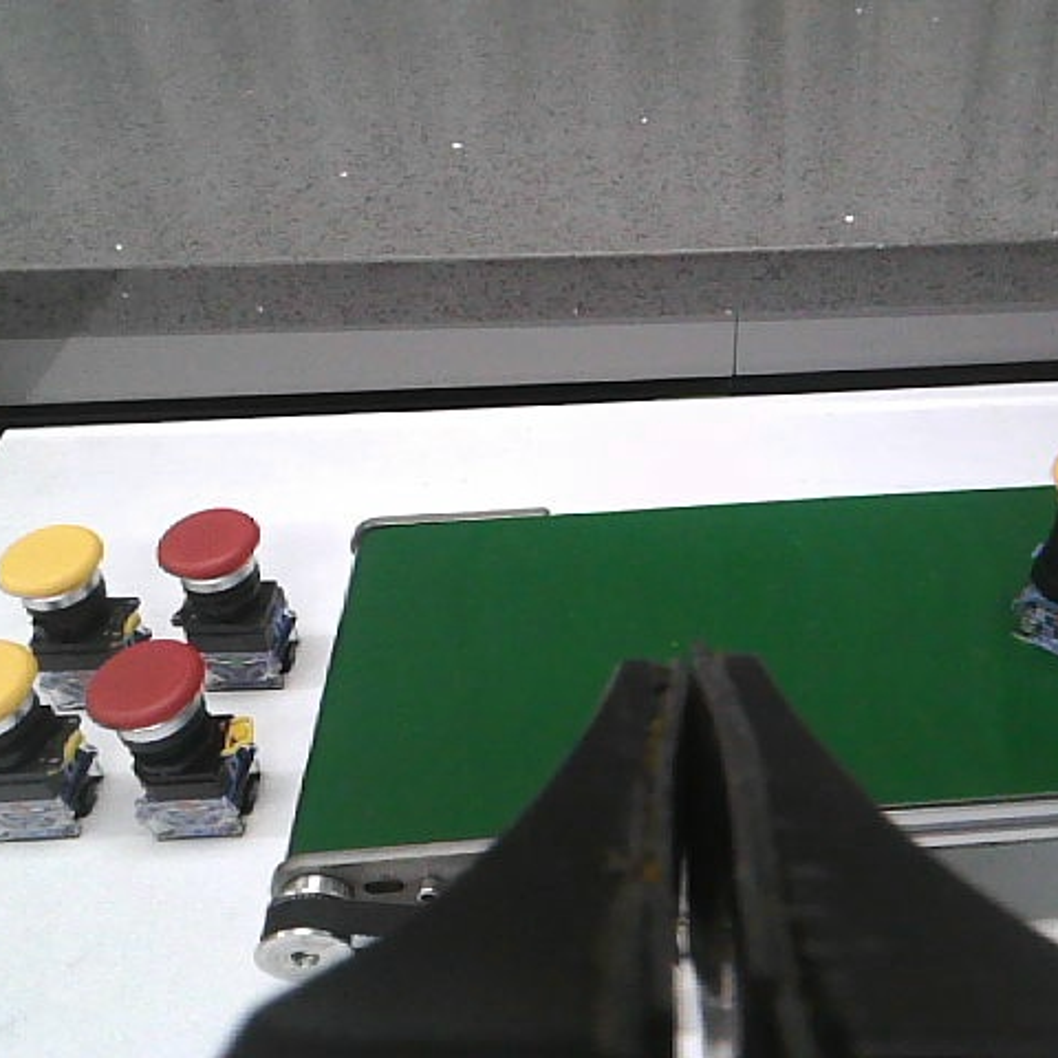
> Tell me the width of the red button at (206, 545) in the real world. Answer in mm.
A gripper closing on the red button at (206, 545) needs an opening of about 36 mm.
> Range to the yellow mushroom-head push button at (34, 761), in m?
The distance from the camera to the yellow mushroom-head push button at (34, 761) is 0.385 m.
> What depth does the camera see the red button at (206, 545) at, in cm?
The range from the camera to the red button at (206, 545) is 42.2 cm.
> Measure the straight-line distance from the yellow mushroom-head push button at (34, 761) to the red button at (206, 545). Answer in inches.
Taking depth into account, the yellow mushroom-head push button at (34, 761) and the red button at (206, 545) are 3.7 in apart.
